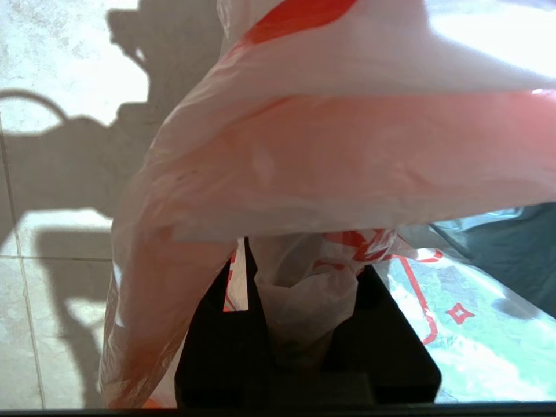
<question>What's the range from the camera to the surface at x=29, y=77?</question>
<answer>approx. 29.7 cm</answer>
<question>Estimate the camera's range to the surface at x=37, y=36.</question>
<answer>approx. 28.7 cm</answer>
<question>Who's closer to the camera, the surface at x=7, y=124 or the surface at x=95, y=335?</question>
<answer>the surface at x=7, y=124</answer>
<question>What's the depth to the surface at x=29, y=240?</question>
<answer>approx. 34.5 cm</answer>
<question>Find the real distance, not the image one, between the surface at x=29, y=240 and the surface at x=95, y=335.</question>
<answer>approx. 12.9 cm</answer>
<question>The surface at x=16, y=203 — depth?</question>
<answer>approx. 33.1 cm</answer>
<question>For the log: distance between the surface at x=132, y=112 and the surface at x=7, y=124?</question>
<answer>approx. 10.9 cm</answer>
